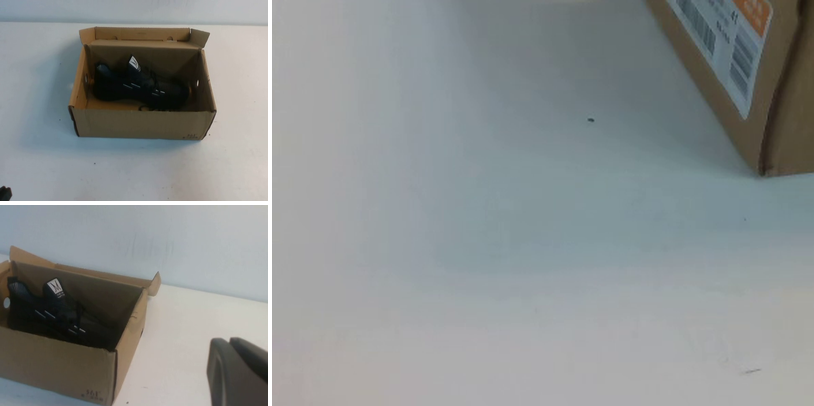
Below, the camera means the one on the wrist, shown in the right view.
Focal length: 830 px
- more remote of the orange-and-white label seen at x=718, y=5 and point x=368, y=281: orange-and-white label seen at x=718, y=5
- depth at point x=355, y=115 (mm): 360
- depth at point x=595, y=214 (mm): 314
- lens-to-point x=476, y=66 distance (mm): 393
